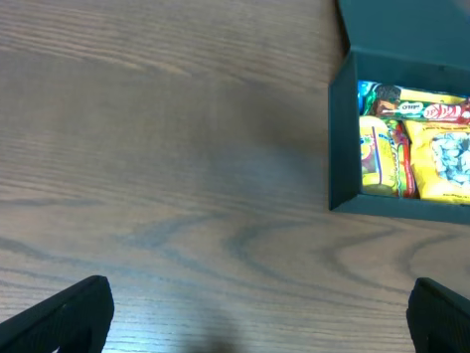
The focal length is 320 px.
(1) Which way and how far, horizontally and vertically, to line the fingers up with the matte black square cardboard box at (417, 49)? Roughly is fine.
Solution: Right: 21 cm and up: 4 cm.
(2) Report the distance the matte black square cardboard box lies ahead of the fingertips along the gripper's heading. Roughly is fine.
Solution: About 38 cm.
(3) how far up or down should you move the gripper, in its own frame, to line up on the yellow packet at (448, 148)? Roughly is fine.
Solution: Down: 6 cm.
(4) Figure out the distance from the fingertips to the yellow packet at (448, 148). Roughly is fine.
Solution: About 37 cm.
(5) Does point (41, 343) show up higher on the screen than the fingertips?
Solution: No.
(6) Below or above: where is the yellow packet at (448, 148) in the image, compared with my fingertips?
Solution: Above.
